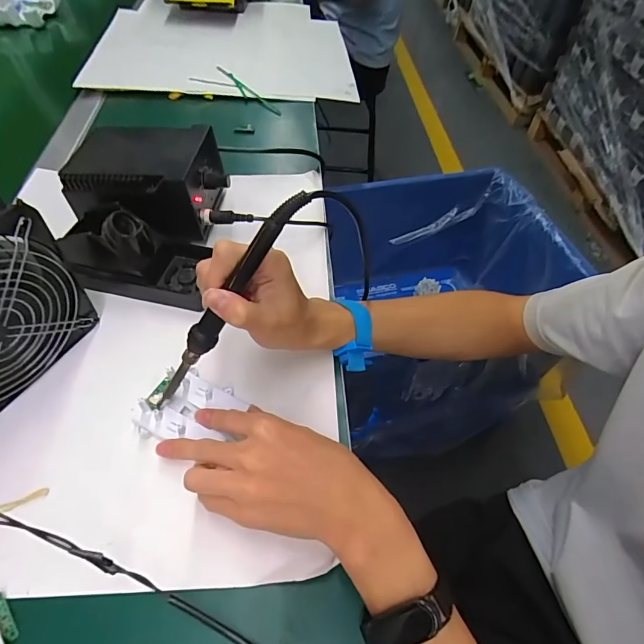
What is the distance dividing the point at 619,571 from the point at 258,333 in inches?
14.36

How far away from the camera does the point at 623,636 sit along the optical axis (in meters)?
0.33

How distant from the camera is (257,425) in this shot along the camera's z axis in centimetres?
28.2

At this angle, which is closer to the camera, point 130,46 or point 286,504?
point 286,504

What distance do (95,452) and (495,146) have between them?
1856mm

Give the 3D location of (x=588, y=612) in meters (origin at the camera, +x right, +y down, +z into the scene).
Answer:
(0.228, 0.248, 0.350)

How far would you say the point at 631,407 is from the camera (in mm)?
341

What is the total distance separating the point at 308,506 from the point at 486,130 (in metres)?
1.91

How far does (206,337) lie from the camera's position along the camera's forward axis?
1.022 ft

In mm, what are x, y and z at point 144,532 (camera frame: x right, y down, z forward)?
(-135, 160, 312)

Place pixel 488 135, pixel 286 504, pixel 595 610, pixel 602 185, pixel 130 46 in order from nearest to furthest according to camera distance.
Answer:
1. pixel 286 504
2. pixel 595 610
3. pixel 130 46
4. pixel 602 185
5. pixel 488 135

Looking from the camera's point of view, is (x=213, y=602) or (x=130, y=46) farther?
(x=130, y=46)

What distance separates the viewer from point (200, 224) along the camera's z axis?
46.3cm

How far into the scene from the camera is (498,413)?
0.84m

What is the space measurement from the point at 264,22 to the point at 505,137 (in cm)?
123.8

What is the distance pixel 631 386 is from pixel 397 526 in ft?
0.77

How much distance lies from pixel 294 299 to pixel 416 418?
582mm

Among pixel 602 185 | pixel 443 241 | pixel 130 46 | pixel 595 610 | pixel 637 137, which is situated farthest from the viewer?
pixel 602 185

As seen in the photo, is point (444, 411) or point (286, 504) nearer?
point (286, 504)

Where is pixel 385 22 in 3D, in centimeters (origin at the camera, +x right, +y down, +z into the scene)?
(16.6, -78.4, 107.7)

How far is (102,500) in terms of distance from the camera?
1.101ft

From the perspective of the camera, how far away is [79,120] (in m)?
0.68

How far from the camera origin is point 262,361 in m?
0.38
